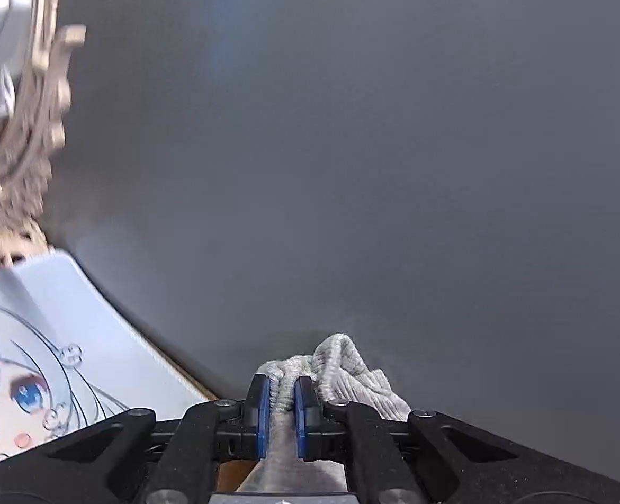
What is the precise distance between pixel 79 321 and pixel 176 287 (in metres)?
0.08

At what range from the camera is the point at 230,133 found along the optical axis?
16.3 centimetres

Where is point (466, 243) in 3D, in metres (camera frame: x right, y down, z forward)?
(0.058, -0.004, 0.138)

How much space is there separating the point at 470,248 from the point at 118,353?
0.21 m

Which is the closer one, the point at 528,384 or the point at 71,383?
the point at 528,384

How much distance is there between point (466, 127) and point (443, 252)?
4.8 centimetres

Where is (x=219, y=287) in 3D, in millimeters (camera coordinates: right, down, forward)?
(-47, 18, 202)

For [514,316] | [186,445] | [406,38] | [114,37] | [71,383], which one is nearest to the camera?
[186,445]

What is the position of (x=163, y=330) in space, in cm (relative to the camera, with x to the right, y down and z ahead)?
(-9.6, 5.0, 24.1)

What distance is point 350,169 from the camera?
0.15 metres

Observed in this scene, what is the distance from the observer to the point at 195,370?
0.24m

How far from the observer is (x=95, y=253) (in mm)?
242

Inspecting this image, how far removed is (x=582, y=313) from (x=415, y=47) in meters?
0.12

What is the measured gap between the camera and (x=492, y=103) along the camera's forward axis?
0.373 ft

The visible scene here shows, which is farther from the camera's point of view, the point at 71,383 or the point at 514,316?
the point at 71,383

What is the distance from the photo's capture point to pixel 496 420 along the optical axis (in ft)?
0.53

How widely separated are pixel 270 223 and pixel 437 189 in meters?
0.07

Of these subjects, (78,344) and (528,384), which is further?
(78,344)

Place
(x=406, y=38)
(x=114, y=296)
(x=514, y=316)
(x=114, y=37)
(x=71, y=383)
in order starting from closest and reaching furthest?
(x=406, y=38) < (x=514, y=316) < (x=114, y=37) < (x=71, y=383) < (x=114, y=296)

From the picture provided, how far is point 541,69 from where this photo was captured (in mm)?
101

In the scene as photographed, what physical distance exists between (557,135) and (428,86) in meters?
0.05

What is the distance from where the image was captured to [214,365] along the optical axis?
232 mm

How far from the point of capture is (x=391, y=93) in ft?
0.42
